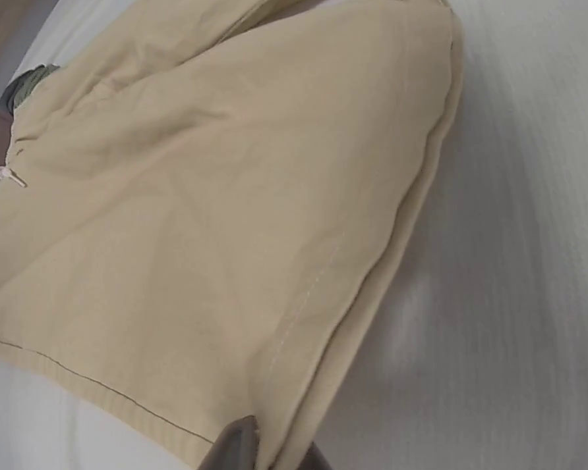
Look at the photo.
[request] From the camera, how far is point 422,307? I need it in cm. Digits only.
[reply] 11.2
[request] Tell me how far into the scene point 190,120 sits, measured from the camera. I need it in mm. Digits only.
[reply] 169
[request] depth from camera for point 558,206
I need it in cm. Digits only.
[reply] 9.9
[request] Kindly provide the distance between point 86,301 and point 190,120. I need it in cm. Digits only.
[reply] 12.1
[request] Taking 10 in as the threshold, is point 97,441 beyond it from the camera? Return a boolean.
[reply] false
